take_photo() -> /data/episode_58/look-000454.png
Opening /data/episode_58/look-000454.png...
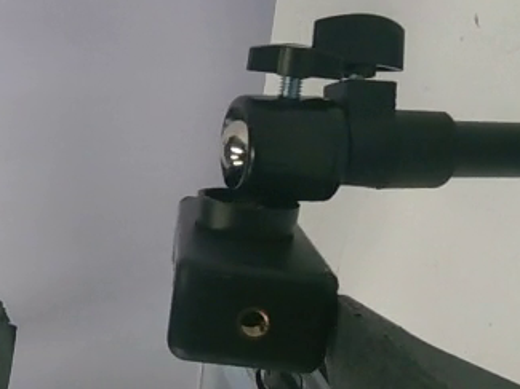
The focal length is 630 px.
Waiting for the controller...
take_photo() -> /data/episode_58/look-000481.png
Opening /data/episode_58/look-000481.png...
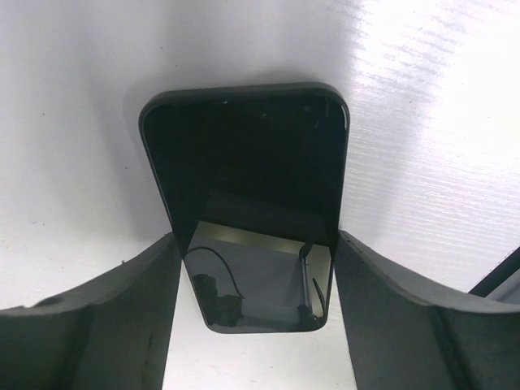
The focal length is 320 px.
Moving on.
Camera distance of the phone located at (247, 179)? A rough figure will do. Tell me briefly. Looks like 5 inches.
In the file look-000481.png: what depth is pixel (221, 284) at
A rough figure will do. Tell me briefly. 6 inches from the camera.
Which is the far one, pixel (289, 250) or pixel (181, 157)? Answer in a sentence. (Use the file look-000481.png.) Pixel (289, 250) is further away.
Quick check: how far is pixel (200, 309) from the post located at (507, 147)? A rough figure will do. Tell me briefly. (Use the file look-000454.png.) Straight line: 4 inches.
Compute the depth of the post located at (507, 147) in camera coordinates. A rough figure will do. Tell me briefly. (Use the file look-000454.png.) Around 7 inches.
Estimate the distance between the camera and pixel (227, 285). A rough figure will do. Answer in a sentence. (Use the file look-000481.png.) It's about 6 inches away.
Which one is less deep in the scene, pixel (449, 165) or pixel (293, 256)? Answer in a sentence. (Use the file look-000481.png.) Pixel (449, 165) is nearer.
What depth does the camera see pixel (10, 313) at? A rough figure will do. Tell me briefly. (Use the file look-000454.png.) About 28 inches.
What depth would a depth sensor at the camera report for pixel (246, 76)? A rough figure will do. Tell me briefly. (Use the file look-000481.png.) 4 inches or so.
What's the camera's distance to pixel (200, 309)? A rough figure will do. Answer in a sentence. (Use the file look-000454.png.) It's 5 inches away.
